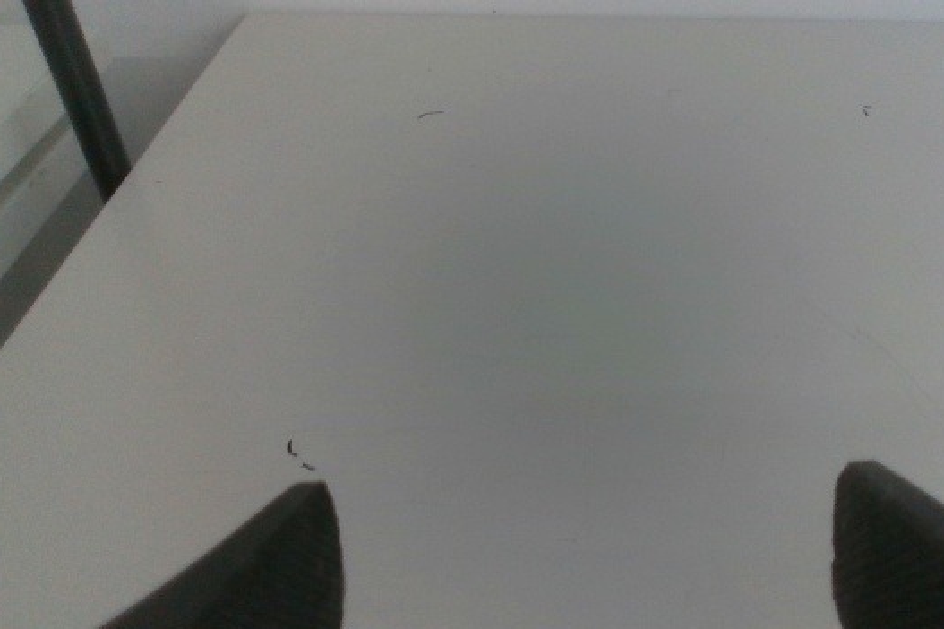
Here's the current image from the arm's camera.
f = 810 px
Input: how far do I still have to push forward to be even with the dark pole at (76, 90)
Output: About 29.6 centimetres
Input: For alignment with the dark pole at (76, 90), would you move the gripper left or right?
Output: Left
